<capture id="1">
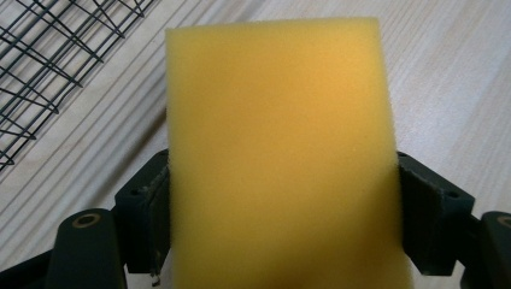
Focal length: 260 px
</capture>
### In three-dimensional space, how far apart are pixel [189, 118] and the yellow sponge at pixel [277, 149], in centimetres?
2.7

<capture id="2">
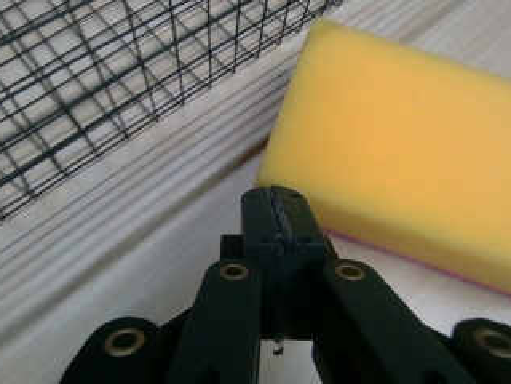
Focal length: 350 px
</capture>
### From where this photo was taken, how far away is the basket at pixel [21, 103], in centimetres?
13.8

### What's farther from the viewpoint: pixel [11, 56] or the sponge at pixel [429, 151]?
pixel [11, 56]

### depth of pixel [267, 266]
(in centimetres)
7.6

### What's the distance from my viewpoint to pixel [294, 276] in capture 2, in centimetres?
7.6

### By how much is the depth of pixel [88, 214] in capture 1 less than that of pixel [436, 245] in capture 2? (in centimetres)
4.7

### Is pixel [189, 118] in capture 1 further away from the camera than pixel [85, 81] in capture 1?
No

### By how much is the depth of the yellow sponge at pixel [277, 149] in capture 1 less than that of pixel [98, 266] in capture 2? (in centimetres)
4.5

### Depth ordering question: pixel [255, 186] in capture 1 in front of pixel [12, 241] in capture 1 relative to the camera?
Yes

